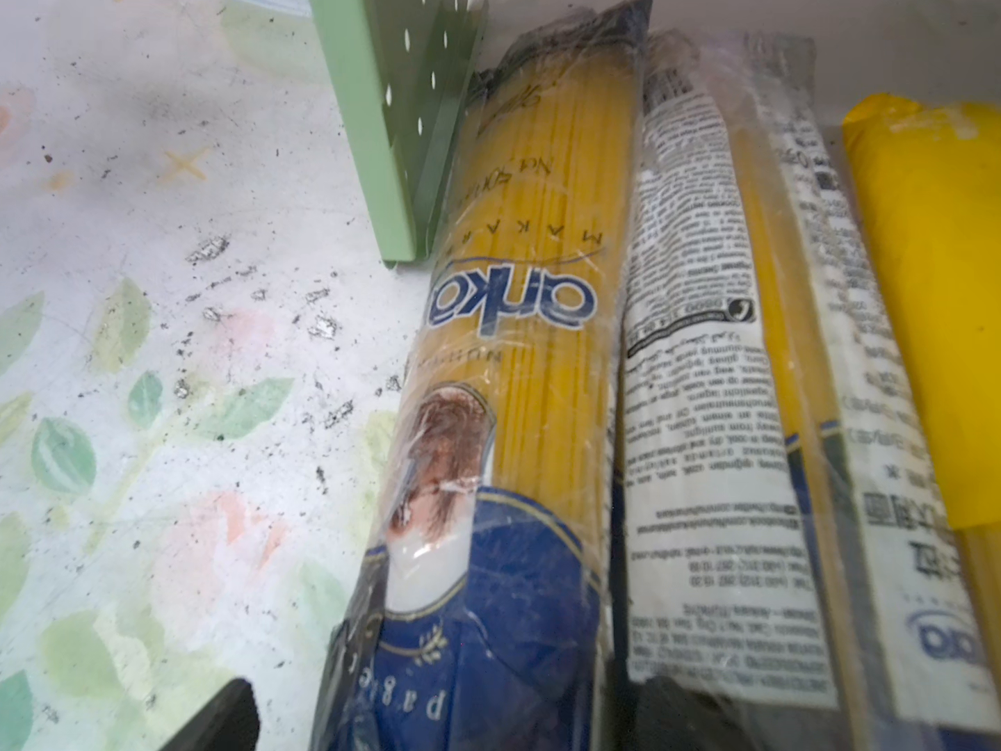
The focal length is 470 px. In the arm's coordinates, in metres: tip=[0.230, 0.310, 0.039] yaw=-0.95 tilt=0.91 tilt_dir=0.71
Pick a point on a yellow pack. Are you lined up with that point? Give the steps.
Yellow pack: at (991, 202)
Going straight down, the gripper lands at: (442, 705)
Gap right in the picture ~ 0.164 m
Gap up in the picture ~ 0.124 m
Picture right, in the arm's axes = (cos(yaw), sin(yaw)) = (cos(-0.95), sin(-0.95)) = (0.582, -0.813)
Picture up, in the arm's axes = (-sin(yaw), cos(yaw)) = (0.813, 0.582)
Move = gap right * picture right + gap up * picture up = 0.164 * (0.582, -0.813) + 0.124 * (0.813, 0.582) = (0.196, -0.061) m
Goal = tip + move = (0.230, 0.310) + (0.196, -0.061) = (0.426, 0.249) m
Length of the move = sqrt(0.196**2 + (-0.061)**2) = 0.205 m
Lined up (within 0.02 m)? 0.205 >= 0.02, so no
